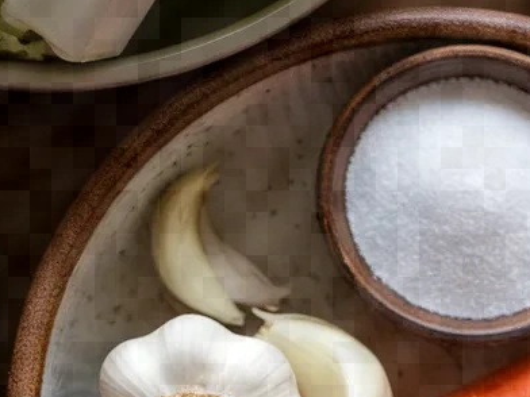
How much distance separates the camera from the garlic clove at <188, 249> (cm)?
52.0 centimeters
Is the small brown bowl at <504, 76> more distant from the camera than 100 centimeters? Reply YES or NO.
NO
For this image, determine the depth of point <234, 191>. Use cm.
53.3 centimeters
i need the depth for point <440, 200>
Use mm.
502 millimeters
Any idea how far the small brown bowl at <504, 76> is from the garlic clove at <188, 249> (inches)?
3.4 inches
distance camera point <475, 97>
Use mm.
511 millimeters
